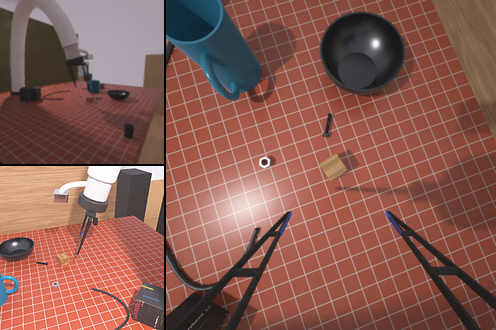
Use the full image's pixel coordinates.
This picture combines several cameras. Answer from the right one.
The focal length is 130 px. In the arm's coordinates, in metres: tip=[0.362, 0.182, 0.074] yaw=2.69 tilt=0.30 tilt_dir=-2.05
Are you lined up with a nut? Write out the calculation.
Nut: pixel (263, 160)
Where the gripper would land: (335, 200)
Gap right in the image ≈ -0.114 m
Gap up in the image ≈ 0.064 m
Image right, in the arm's axes = (cos(yaw), sin(yaw)) = (cos(2.69), sin(2.69)) = (-0.900, 0.436)
Image up, in the arm's axes = (-sin(yaw), cos(yaw)) = (-0.436, -0.900)
Move = gap right · image right + gap up · image up = -0.114 · (-0.900, 0.436) + 0.064 · (-0.436, -0.900) = (0.075, -0.107) m
Goal = tip + move = (0.362, 0.182) + (0.075, -0.107) = (0.437, 0.075) m
Length of the move = √(0.075² + (-0.107)²) = 0.131 m
Lined up (within 0.02 m)? 0.131 ≥ 0.02, so no
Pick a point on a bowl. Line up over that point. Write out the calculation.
Bowl: pixel (361, 52)
Where the gripper would land: (335, 200)
Gap right in the image ≈ 0.047 m
Gap up in the image ≈ 0.249 m
Image right, in the arm's axes = (cos(yaw), sin(yaw)) = (cos(2.69), sin(2.69)) = (-0.900, 0.436)
Image up, in the arm's axes = (-sin(yaw), cos(yaw)) = (-0.436, -0.900)
Move = gap right · image right + gap up · image up = 0.047 · (-0.900, 0.436) + 0.249 · (-0.436, -0.900) = (-0.151, -0.204) m
Goal = tip + move = (0.362, 0.182) + (-0.151, -0.204) = (0.211, -0.022) m
Length of the move = √((-0.151)² + (-0.204)²) = 0.254 m
Lined up before moving (within 0.02 m)? 0.254 ≥ 0.02, so no
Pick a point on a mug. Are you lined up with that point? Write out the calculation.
Mug: pixel (214, 46)
Where the gripper would land: (335, 200)
Gap right in the image ≈ -0.140 m
Gap up in the image ≈ 0.185 m
Image right, in the arm's axes = (cos(yaw), sin(yaw)) = (cos(2.69), sin(2.69)) = (-0.900, 0.436)
Image up, in the arm's axes = (-sin(yaw), cos(yaw)) = (-0.436, -0.900)
Move = gap right · image right + gap up · image up = -0.140 · (-0.900, 0.436) + 0.185 · (-0.436, -0.900) = (0.045, -0.228) m
Goal = tip + move = (0.362, 0.182) + (0.045, -0.228) = (0.407, -0.046) m
Length of the move = √(0.045² + (-0.228)²) = 0.232 m
Lined up (within 0.02 m)? 0.232 ≥ 0.02, so no
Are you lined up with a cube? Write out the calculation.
Cube: pixel (333, 166)
Where the gripper would land: (335, 200)
Gap right in the image ≈ -0.004 m
Gap up in the image ≈ 0.051 m
Image right, in the arm's axes = (cos(yaw), sin(yaw)) = (cos(2.69), sin(2.69)) = (-0.900, 0.436)
Image up, in the arm's axes = (-sin(yaw), cos(yaw)) = (-0.436, -0.900)
Move = gap right · image right + gap up · image up = -0.004 · (-0.900, 0.436) + 0.051 · (-0.436, -0.900) = (-0.019, -0.048) m
Goal = tip + move = (0.362, 0.182) + (-0.019, -0.048) = (0.343, 0.134) m
Length of the move = √((-0.019)² + (-0.048)²) = 0.052 m
Lined up (within 0.02 m)? 0.052 ≥ 0.02, so no
